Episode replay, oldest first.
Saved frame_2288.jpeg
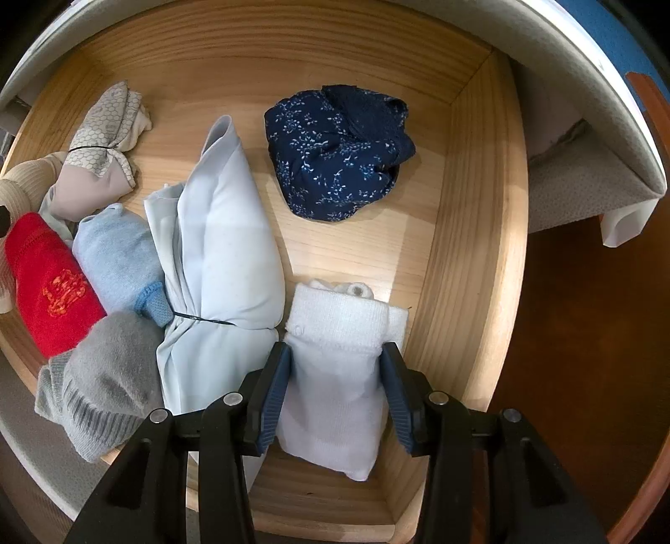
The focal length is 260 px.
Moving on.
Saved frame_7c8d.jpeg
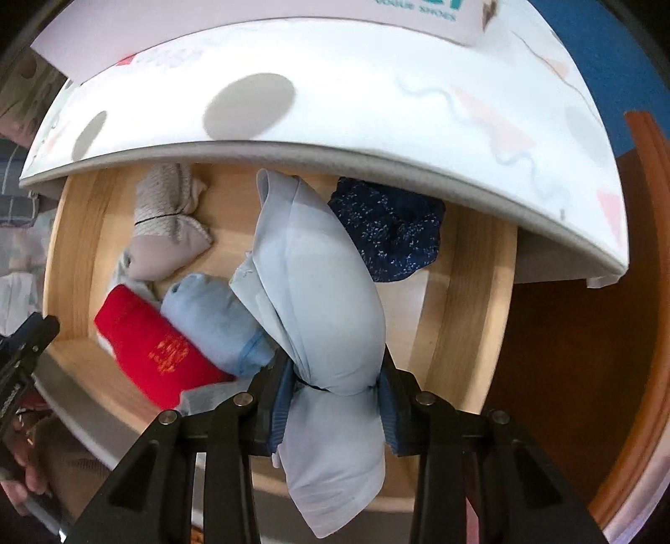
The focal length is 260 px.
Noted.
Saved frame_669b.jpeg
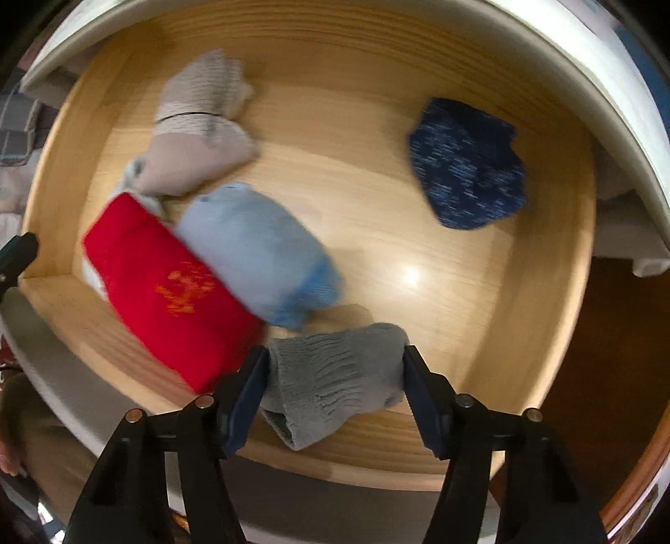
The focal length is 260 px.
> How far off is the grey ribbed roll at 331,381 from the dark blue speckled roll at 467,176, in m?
The Euclidean distance from the dark blue speckled roll at 467,176 to the grey ribbed roll at 331,381 measures 0.132 m.
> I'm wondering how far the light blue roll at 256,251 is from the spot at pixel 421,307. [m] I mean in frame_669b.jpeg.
The vector from the spot at pixel 421,307 to the light blue roll at 256,251 has a length of 0.114 m.
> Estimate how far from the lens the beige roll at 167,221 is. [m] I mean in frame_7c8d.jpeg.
The image puts the beige roll at 167,221 at a depth of 0.172 m.
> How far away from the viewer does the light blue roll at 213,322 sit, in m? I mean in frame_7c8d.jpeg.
The distance between the lens and the light blue roll at 213,322 is 0.154 m.
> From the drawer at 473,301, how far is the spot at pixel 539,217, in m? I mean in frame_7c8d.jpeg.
Measured in 3D, the distance from the drawer at 473,301 to the spot at pixel 539,217 is 0.098 m.
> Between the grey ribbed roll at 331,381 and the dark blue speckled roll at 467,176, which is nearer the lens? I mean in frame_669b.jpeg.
Of the dark blue speckled roll at 467,176 and the grey ribbed roll at 331,381, the one in front from the camera's view is the grey ribbed roll.
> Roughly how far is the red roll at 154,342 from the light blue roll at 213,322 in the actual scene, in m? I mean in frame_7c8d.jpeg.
The segment joining the red roll at 154,342 and the light blue roll at 213,322 has a length of 0.052 m.
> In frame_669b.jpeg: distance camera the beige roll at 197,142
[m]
The beige roll at 197,142 lies at roughly 0.123 m from the camera.
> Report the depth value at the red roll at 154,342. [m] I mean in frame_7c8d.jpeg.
The camera depth at the red roll at 154,342 is 0.147 m.
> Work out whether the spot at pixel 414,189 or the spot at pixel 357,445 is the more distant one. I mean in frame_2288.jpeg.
In terms of distance to the camera, between the spot at pixel 414,189 and the spot at pixel 357,445 the larger belongs to the spot at pixel 414,189.
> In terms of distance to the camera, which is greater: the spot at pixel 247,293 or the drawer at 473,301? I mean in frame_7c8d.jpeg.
In terms of distance to the camera, between the spot at pixel 247,293 and the drawer at 473,301 the larger belongs to the drawer at 473,301.
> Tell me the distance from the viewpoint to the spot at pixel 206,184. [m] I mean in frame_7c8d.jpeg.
The range from the camera to the spot at pixel 206,184 is 0.206 m.
